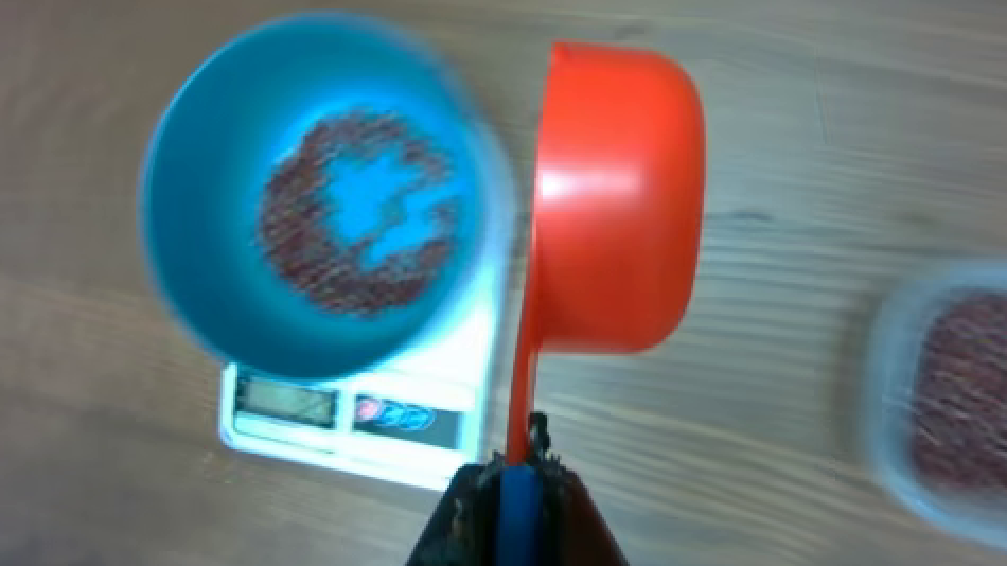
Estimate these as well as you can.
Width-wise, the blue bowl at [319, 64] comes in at 16.2cm.
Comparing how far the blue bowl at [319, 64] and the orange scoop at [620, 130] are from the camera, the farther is the blue bowl.
